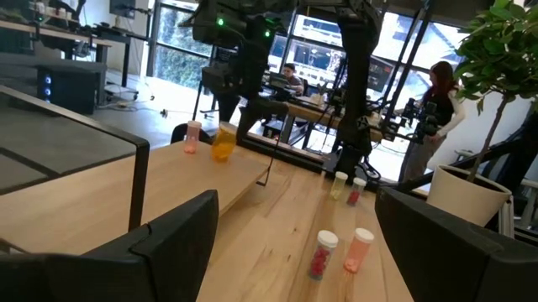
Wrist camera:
**Question:** Test item: indicate whether the pink bottle at (363,238) is located left or right of the gripper.
**Answer:** right

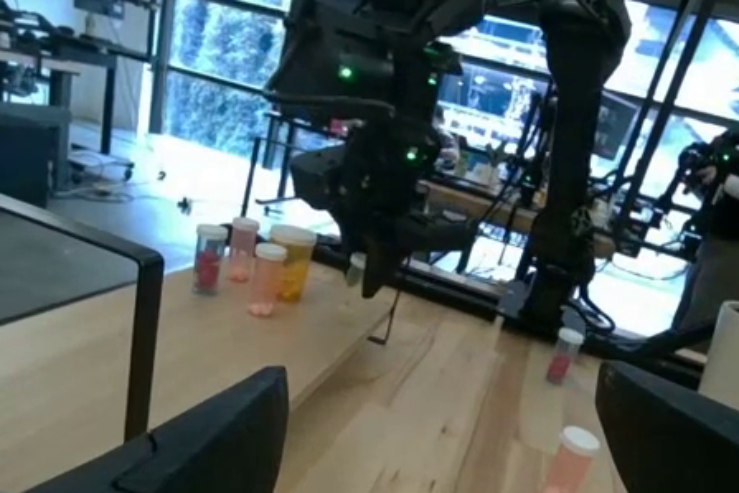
**Question:** Test item: indicate whether the pink bottle at (579,446) is located left or right of the gripper.
**Answer:** right

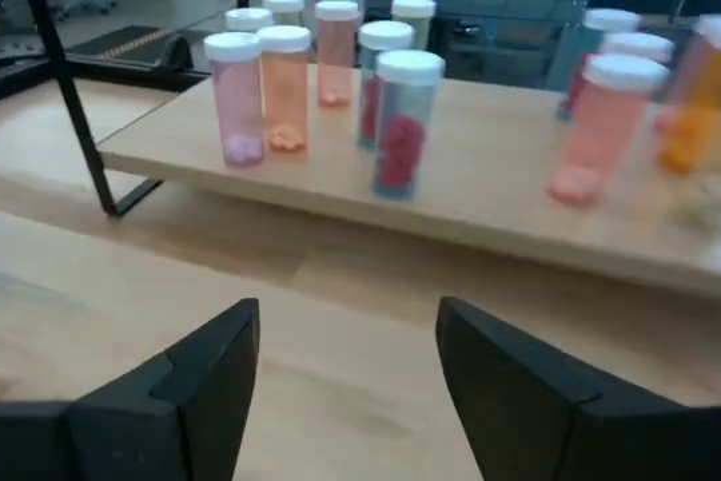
**Question:** Test item: indicate whether the cap at (413,67) is located left or right of the gripper.
**Answer:** right

